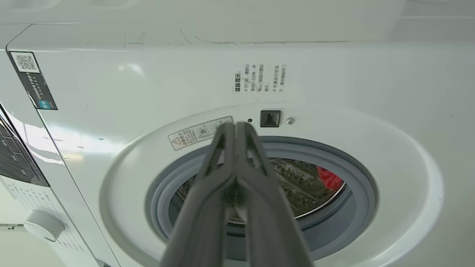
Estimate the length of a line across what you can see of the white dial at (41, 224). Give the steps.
Physical size ≈ 5.1 cm
Opposite edges: (28, 216), (59, 235)
Size in the image = sqrt((59 - 28)^2 + (235 - 216)^2) = 36 px
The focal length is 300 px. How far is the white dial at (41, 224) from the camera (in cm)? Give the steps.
Depth = focal length * physical size / size in the image = 300 * 5.1 / 36 = 42.5 cm
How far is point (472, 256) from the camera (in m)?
0.51
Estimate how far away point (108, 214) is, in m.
0.44
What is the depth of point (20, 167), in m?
0.37
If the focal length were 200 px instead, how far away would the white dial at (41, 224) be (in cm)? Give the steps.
Depth = focal length * physical size / size in the image = 200 * 5.1 / 36 = 28.3 cm
